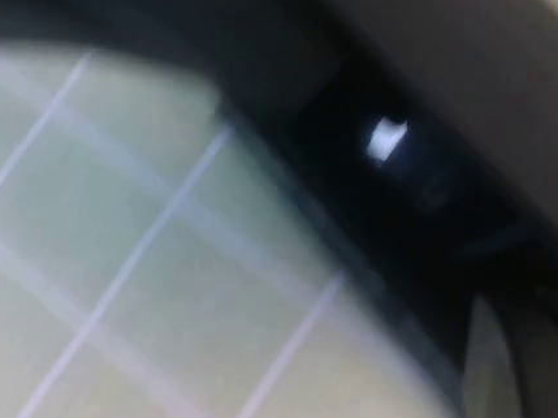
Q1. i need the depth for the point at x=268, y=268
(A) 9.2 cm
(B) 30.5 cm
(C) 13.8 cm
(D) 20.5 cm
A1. D

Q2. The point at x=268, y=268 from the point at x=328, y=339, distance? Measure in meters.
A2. 0.024 m.

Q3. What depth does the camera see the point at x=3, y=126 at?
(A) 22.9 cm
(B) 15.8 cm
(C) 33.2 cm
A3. A

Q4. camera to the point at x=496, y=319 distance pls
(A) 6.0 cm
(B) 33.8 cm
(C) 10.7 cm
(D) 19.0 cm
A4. C

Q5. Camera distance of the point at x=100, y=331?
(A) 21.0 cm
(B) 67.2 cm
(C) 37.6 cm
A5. A

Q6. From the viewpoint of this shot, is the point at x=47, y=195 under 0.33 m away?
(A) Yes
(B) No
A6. A

